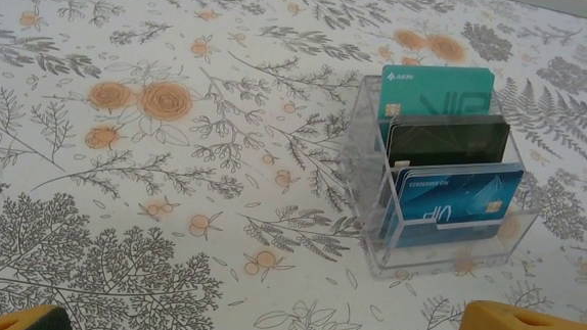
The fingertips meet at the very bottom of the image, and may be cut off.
In order to align with the card holder located at (421, 245), should the arm translate left or right?
Answer: I'm going with right.
How far is it, along the gripper's heading, from the fingertips to the card holder located at (421, 245)?
Answer: About 5.9 inches along the axis.
